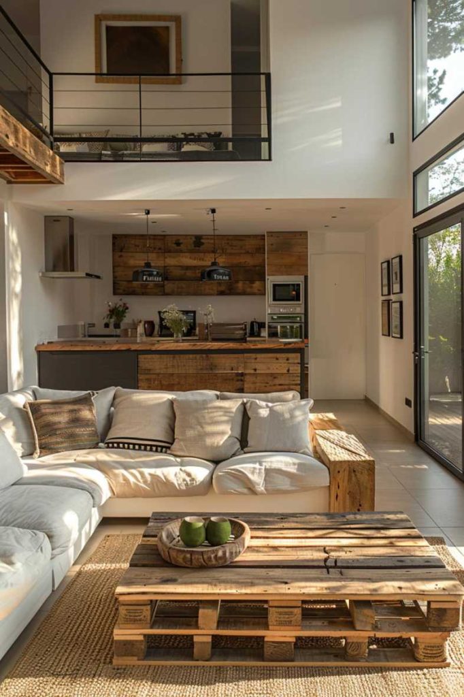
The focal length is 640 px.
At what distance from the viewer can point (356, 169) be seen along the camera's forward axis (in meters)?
6.99

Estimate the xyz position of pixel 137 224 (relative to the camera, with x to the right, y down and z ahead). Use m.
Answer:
(-1.39, -1.81, 9.38)

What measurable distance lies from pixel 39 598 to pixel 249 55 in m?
8.29

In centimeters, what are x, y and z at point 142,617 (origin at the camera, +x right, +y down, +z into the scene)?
(-34, 103, 246)

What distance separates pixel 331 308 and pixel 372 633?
7972 millimetres

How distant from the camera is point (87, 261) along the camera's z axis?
10344 millimetres

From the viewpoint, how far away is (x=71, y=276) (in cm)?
802

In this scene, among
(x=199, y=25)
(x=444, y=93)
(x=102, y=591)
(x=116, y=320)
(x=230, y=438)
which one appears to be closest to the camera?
(x=102, y=591)

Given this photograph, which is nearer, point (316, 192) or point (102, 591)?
point (102, 591)

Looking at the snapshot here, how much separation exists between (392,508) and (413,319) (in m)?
2.69

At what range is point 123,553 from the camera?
3699 mm

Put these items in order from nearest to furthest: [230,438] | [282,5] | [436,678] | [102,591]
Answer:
[436,678] < [102,591] < [230,438] < [282,5]

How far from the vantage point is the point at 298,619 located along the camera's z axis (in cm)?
244

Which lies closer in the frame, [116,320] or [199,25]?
[199,25]

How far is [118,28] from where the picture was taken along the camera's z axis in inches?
335

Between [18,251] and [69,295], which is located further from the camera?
[69,295]

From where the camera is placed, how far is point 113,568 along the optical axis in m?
3.49

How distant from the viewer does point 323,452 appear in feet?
13.7

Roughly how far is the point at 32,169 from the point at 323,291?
203 inches

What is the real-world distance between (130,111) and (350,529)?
7.11 m

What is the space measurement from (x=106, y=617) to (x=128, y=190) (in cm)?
518

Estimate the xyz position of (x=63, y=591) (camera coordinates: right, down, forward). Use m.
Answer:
(-0.84, 1.21, 3.21)

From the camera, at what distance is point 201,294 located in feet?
33.8
